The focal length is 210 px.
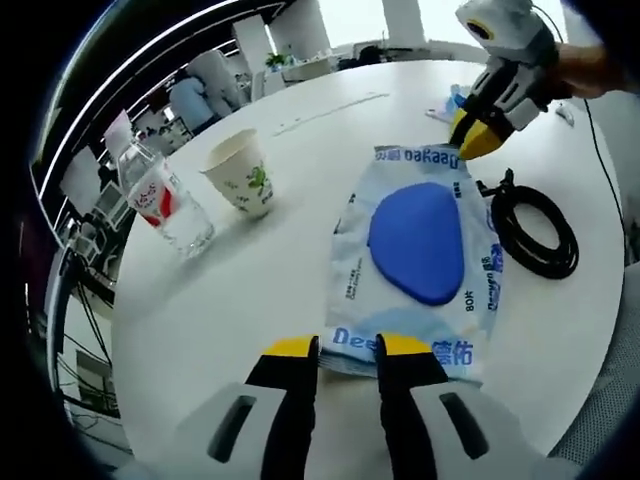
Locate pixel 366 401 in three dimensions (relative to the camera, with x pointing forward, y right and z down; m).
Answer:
(0.104, 0.016, 0.095)

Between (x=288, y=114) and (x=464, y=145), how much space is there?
429 millimetres

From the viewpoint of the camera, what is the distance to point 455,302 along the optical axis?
12.3 centimetres

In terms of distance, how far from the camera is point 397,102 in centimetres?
35.2

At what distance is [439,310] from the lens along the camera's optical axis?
0.123 meters

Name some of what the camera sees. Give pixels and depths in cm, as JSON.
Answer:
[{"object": "wipes pack", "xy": [418, 270], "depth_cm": 13.8}]

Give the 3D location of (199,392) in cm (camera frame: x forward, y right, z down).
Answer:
(11.7, -12.1, 12.5)

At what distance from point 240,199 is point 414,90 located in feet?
1.614

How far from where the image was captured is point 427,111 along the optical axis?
1.000ft

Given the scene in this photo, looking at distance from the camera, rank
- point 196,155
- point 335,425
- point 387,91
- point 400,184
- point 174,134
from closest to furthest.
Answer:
point 335,425
point 400,184
point 387,91
point 196,155
point 174,134

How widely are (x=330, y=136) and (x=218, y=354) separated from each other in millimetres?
318

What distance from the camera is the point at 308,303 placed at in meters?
0.151

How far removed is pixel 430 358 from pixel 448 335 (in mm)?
42

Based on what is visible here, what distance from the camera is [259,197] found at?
0.648 feet

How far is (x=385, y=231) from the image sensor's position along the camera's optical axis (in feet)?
0.526

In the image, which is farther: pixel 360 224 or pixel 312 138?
pixel 312 138

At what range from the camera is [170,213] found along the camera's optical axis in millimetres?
157

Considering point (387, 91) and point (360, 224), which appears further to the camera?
point (387, 91)
